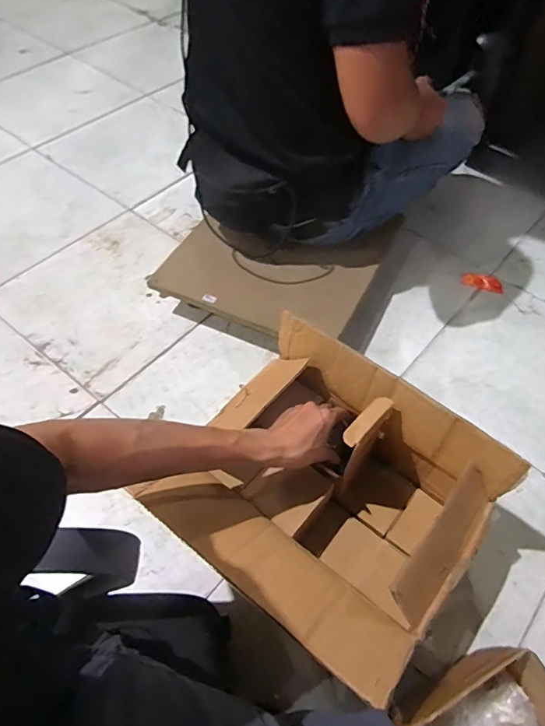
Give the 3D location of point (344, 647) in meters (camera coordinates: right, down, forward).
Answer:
(0.075, 0.298, 0.436)

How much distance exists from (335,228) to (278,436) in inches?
19.72

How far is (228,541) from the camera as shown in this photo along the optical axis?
0.511 m

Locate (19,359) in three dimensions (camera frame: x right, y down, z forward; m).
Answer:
(-0.479, 0.000, 0.931)

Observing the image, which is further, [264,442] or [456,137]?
[456,137]

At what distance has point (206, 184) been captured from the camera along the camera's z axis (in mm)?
887

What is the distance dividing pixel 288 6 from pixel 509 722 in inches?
36.35

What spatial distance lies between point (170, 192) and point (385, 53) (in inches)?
28.77

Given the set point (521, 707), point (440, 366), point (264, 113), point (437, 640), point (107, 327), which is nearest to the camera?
point (521, 707)

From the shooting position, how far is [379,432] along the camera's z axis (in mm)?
651

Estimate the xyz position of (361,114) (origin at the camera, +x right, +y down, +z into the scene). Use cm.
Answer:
(12.6, -33.5, 64.6)

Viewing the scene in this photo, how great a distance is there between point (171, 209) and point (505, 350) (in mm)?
853

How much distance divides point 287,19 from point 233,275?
0.406 metres

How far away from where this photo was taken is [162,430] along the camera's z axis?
46.3cm

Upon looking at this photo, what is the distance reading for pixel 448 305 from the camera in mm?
962

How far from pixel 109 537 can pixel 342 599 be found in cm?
26.5

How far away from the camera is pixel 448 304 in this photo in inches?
37.91

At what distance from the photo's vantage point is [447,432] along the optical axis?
21.45 inches

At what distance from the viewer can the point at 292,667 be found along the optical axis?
0.593m

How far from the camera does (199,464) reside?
1.609 feet

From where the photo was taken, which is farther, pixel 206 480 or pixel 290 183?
pixel 290 183

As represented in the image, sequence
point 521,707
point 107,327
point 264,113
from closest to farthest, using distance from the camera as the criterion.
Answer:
point 521,707
point 264,113
point 107,327

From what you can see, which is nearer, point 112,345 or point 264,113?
point 264,113
